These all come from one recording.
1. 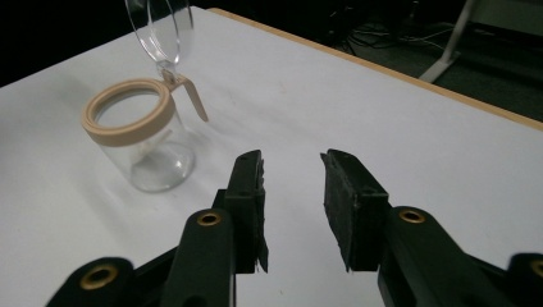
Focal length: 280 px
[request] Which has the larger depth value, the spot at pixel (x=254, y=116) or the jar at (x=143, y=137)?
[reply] The spot at pixel (x=254, y=116)
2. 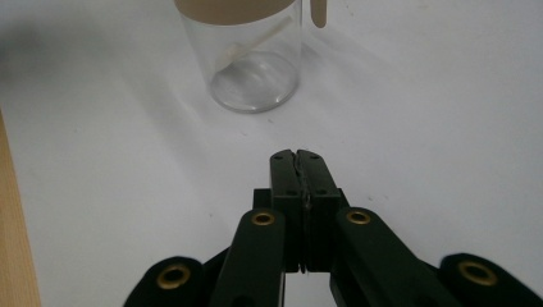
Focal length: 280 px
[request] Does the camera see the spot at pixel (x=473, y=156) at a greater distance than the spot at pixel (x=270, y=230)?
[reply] Yep
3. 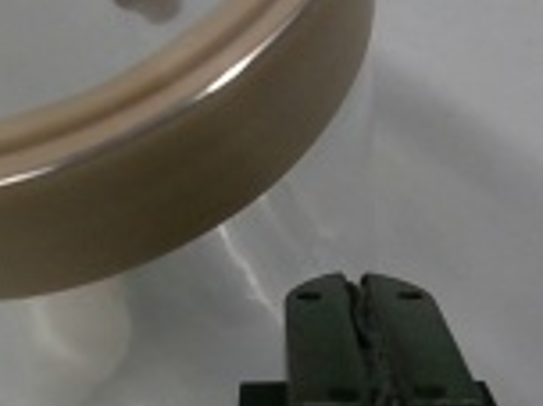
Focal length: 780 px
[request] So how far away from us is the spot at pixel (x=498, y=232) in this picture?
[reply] 0.162 m
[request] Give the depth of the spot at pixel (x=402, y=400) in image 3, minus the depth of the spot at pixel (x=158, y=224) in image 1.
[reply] -0.197 m
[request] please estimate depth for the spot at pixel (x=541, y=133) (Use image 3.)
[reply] 0.176 m
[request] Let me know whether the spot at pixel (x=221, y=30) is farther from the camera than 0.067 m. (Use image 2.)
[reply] Yep
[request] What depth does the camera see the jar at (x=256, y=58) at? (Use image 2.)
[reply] 0.175 m
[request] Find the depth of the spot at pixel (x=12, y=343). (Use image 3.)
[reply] 0.159 m
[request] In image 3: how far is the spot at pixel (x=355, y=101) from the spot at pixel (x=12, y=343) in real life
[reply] 0.094 m
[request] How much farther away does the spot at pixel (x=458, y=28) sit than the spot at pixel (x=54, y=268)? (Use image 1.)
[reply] 1.140 m
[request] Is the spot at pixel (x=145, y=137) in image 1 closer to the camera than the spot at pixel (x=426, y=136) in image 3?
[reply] Nope
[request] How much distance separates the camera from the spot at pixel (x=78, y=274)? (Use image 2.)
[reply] 0.160 m
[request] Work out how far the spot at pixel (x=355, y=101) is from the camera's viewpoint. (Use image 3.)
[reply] 0.186 m
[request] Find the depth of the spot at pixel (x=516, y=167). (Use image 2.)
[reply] 0.178 m
